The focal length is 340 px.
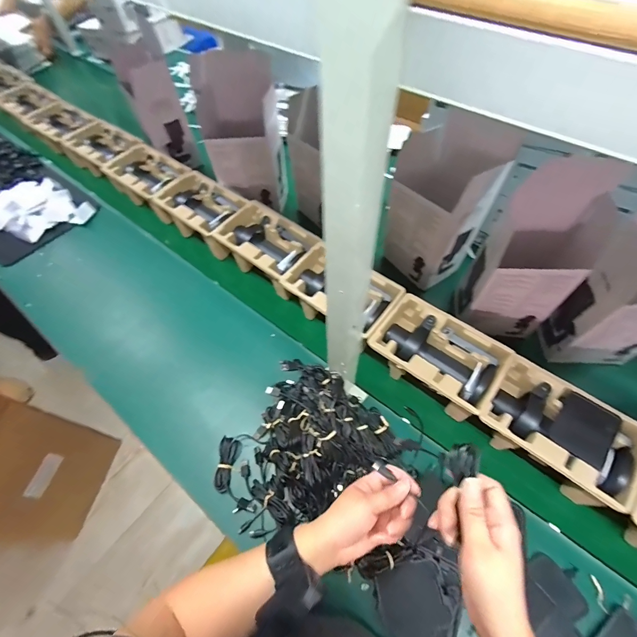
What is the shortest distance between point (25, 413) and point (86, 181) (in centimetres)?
71.7

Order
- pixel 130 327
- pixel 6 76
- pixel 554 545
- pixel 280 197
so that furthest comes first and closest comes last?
pixel 6 76 → pixel 280 197 → pixel 130 327 → pixel 554 545

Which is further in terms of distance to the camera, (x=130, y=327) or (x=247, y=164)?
(x=247, y=164)

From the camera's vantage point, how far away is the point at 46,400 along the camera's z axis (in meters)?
1.557

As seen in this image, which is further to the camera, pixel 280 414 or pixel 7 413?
pixel 7 413

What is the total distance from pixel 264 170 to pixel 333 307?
579 millimetres

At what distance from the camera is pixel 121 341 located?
2.427 ft

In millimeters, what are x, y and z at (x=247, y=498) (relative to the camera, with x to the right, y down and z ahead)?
(-122, 311, 582)

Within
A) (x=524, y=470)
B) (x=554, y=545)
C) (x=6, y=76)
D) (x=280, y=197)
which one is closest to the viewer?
(x=554, y=545)

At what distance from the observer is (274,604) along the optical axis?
0.325 metres

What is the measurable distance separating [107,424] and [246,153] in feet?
5.367

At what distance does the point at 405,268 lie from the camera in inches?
31.16

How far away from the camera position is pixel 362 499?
1.238 ft

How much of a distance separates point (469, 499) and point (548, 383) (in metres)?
0.376

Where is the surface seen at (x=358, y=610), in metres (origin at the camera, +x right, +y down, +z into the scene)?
(0.059, 0.432, 0.499)

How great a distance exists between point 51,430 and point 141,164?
84.6cm

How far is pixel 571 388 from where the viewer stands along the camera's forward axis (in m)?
0.566

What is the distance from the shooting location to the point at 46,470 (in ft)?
3.361

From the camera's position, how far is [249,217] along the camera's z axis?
0.822 meters

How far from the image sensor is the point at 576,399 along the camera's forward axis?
0.553 metres

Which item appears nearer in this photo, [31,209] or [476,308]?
[476,308]

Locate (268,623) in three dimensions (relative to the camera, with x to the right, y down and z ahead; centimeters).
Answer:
(-4.7, 28.5, 31.4)

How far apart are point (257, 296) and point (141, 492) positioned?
919 mm
